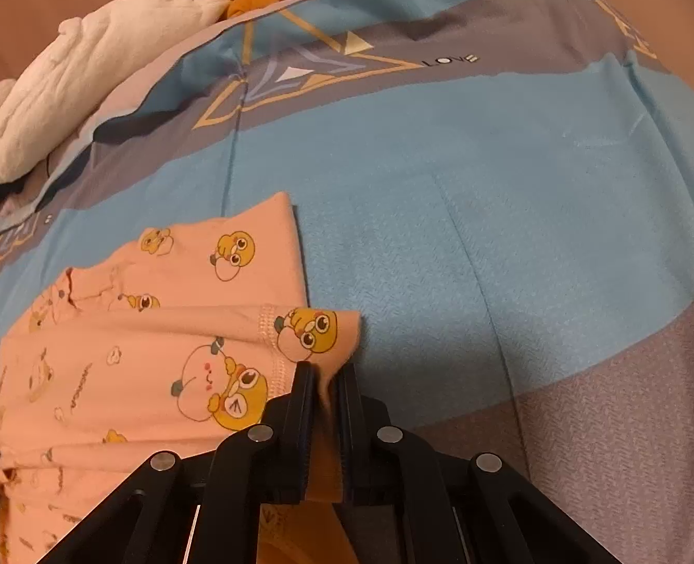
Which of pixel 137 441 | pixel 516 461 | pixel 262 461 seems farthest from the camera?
pixel 137 441

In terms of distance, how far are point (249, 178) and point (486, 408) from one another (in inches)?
7.82

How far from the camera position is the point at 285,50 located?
31.1cm

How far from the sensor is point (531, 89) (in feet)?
0.682

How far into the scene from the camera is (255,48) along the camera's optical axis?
30.2cm

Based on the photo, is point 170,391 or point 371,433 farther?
point 170,391

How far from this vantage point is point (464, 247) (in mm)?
142

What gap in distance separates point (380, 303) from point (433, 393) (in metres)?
0.045

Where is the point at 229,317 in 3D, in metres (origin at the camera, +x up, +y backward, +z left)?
(-0.016, -0.134, 0.051)

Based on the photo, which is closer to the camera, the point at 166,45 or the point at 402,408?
the point at 402,408

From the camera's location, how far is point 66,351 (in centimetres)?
15.0

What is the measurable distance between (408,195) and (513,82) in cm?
18.3

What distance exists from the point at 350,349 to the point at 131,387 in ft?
0.370

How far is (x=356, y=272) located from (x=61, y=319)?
237 mm

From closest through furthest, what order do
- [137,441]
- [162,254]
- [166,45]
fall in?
1. [137,441]
2. [162,254]
3. [166,45]

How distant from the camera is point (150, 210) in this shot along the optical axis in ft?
0.732

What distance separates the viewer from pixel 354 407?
88 mm

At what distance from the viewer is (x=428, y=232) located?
15.1 centimetres

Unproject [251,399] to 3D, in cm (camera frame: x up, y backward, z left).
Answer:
(-4.7, -11.8, 3.8)

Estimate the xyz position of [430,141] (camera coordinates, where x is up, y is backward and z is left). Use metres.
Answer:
(0.091, -0.190, -0.055)

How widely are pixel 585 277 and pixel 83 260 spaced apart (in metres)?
0.362

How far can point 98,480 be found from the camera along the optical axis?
0.338 feet
